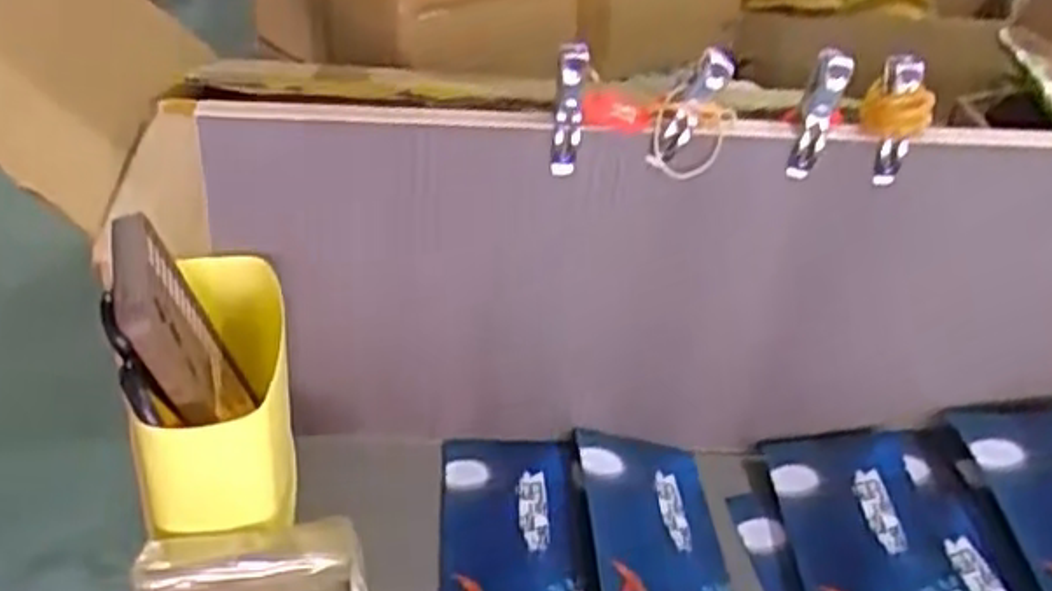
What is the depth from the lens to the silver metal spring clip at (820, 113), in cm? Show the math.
Edges: (842, 51), (793, 179)
True span across the view ~ 6.7 cm
Span in pixels = sqrt((842 - 793)**2 + (179 - 51)**2) = 137 px
Focal length ~ 1020 px
Depth = focal length * true span / span in pixels = 1020 * 6.7 / 137 = 49.9 cm
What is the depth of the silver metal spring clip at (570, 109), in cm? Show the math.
Edges: (576, 42), (564, 176)
True span across the view ~ 6.6 cm
Span in pixels = sqrt((576 - 564)**2 + (176 - 42)**2) = 135 px
Depth = focal length * true span / span in pixels = 1020 * 6.6 / 135 = 49.9 cm
